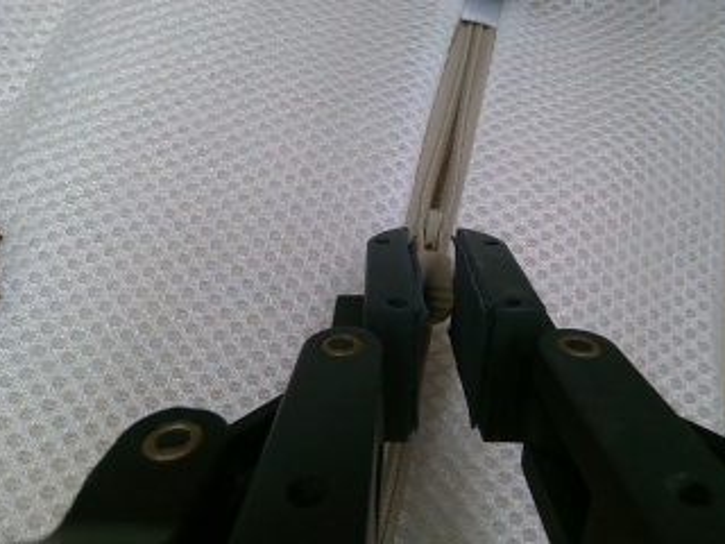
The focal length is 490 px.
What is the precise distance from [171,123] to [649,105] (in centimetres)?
14.2

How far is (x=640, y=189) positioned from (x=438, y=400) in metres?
0.087

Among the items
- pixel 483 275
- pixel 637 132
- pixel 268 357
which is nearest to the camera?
pixel 483 275

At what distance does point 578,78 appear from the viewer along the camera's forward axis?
5.85 inches

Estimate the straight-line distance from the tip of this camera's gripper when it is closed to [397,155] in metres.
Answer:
0.045

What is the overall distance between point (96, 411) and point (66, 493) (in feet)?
0.056

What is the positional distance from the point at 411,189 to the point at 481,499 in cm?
7.8

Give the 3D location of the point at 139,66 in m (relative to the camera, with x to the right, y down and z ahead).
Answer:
(-0.064, -0.059, 0.146)

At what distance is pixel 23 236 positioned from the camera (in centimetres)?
12.8

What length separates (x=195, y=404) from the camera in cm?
11.5

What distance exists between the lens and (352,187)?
0.134 m

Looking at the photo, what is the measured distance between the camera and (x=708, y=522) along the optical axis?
0.139 feet

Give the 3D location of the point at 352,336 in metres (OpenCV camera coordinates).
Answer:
(-0.001, 0.010, 0.074)

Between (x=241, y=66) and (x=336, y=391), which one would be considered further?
(x=241, y=66)

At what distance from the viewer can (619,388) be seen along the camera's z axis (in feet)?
0.196

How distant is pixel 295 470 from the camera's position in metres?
0.051

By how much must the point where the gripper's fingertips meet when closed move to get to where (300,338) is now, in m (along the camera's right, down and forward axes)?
(-0.033, 0.014, 0.009)

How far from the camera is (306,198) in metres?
0.133

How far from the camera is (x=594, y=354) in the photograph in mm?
67

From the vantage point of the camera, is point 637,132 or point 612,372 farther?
point 637,132

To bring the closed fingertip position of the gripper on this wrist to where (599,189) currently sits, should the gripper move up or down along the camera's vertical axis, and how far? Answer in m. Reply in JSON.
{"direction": "up", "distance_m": 0.026}

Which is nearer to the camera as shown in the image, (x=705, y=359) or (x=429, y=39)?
(x=705, y=359)

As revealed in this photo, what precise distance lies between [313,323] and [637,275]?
0.285 feet

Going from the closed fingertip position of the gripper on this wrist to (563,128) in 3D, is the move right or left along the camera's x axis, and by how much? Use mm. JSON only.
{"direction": "right", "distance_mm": 41}

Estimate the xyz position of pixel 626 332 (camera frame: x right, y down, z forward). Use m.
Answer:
(0.068, 0.015, 0.122)

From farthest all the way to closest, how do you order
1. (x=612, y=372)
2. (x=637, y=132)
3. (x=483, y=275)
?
1. (x=637, y=132)
2. (x=483, y=275)
3. (x=612, y=372)
